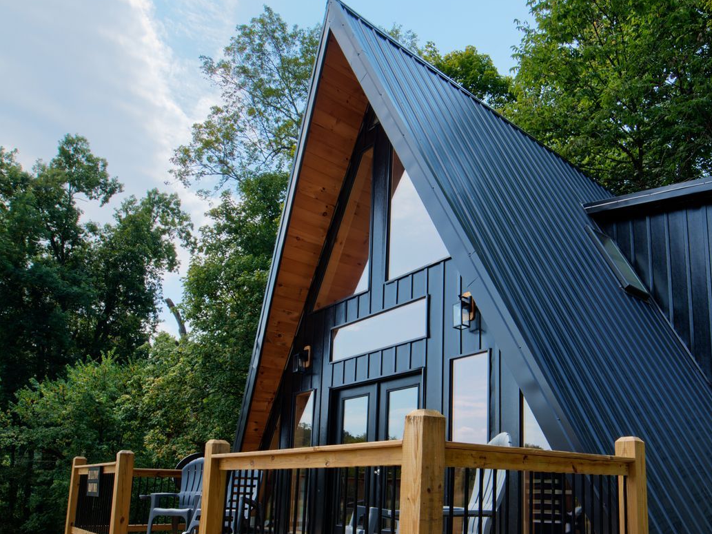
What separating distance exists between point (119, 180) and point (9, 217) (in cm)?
519

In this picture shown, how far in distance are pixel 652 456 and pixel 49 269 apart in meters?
24.5

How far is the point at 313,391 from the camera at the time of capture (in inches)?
306

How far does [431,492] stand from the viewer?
2.28 m

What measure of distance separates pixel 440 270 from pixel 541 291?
1486 mm

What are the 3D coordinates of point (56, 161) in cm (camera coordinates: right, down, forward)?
(-1270, -434, 2725)

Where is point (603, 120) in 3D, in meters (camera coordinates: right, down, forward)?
(5.59, -3.25, 13.57)

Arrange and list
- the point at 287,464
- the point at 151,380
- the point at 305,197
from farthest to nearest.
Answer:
the point at 151,380 → the point at 305,197 → the point at 287,464

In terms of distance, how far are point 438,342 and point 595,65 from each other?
11.3 meters

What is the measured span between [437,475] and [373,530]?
5.36 ft

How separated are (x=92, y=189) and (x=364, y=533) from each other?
27.7 m

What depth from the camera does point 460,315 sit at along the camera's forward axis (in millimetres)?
5718

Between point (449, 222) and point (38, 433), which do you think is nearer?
point (449, 222)

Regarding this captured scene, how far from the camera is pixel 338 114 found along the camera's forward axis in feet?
24.9

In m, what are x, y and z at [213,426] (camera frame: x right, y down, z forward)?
(-3.11, 3.56, 13.16)

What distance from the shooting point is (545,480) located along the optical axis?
3938 millimetres

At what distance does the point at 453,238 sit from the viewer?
15.3 feet

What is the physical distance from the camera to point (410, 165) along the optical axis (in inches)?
208

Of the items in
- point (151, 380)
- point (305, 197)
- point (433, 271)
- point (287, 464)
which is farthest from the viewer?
point (151, 380)

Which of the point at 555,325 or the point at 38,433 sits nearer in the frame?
the point at 555,325

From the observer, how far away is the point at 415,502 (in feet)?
7.44

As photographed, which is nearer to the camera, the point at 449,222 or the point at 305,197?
the point at 449,222

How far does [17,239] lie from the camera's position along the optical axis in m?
24.5
